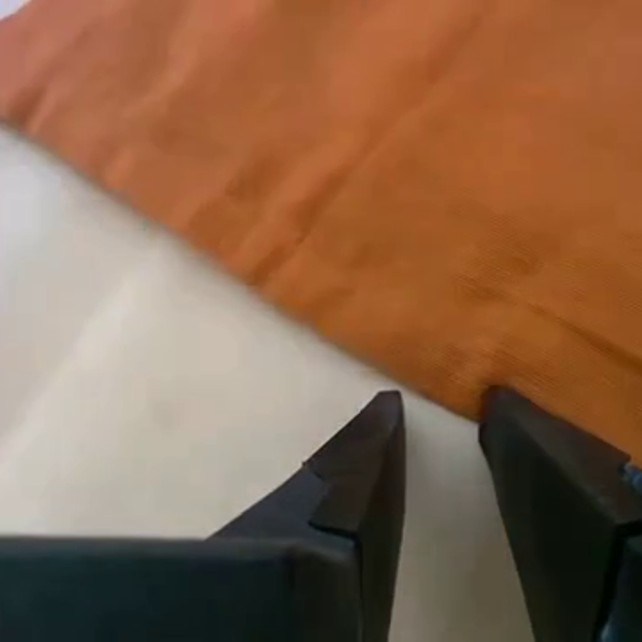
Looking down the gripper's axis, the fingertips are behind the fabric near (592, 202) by 20 mm.
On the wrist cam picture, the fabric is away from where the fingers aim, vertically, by 39 mm up.
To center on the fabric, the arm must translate right.
